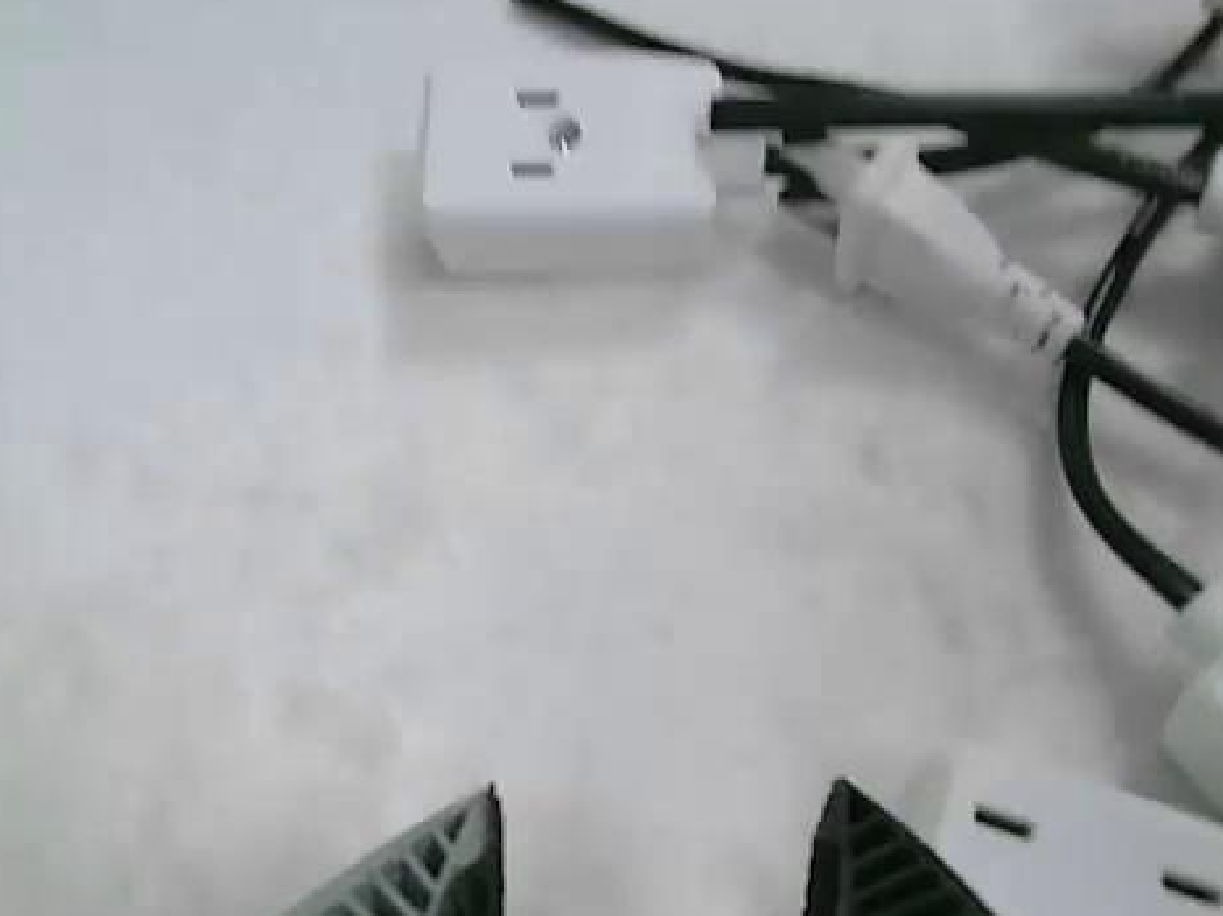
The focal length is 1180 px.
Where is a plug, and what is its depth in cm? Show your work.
Position in the image: (565, 164)
Endpoints: (423, 164), (762, 164)
Apparent size = 762 - 423 = 339 px
Physical size ≈ 5.5 cm
Depth = focal length · physical size / apparent size = 1180 · 5.5 / 339 = 19.1 cm
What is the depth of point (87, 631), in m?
0.20
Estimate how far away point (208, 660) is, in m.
0.20
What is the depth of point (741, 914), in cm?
16.5
